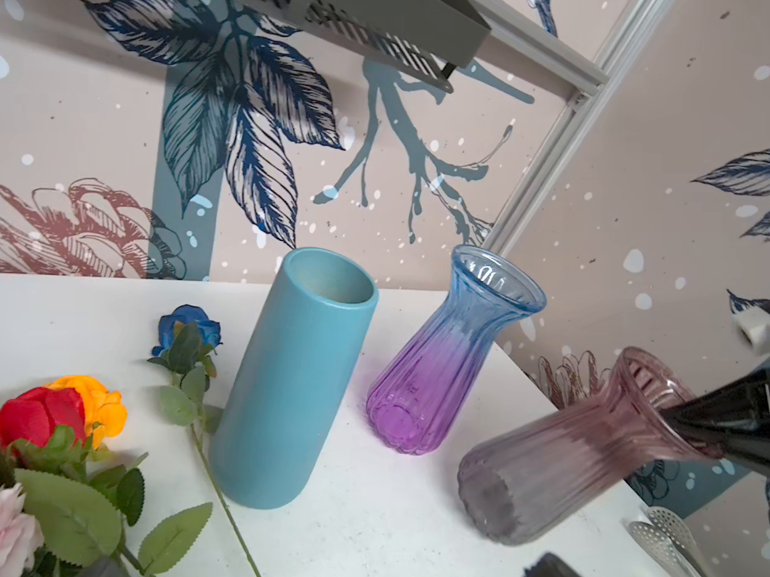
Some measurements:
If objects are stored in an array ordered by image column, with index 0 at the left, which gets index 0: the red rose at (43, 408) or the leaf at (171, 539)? the red rose
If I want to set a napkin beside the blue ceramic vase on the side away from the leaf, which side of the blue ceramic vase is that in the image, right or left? right
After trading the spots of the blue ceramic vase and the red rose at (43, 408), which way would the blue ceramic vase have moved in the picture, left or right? left
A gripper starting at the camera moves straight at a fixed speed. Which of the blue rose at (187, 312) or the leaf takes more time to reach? the blue rose
